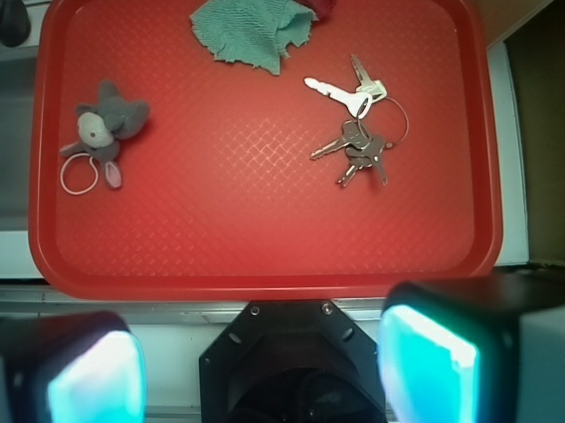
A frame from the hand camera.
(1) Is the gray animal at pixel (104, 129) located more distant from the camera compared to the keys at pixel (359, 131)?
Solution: No
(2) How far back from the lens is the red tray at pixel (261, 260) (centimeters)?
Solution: Somewhere near 29.3 centimeters.
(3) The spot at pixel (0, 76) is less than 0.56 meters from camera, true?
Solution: Yes
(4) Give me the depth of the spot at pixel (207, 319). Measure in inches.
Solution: It's roughly 11.2 inches from the lens.
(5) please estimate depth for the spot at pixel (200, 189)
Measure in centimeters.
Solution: It's about 29.4 centimeters away.
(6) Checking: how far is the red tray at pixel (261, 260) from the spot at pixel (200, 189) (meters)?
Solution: Around 0.085 meters, point to point.
